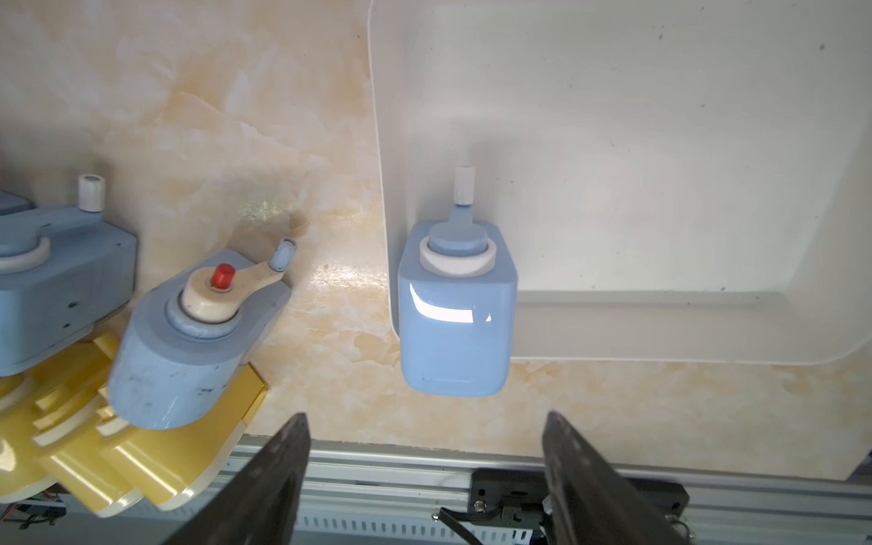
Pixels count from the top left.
**How far ahead, along the approach direction, is the white plastic tray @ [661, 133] from the gripper fingers? Roughly is fine.**
Still 12 centimetres.

**Looking at the image, how far left or right of the fingertips is the white plastic tray? Roughly is fine.**
Should be 13 centimetres to the right.

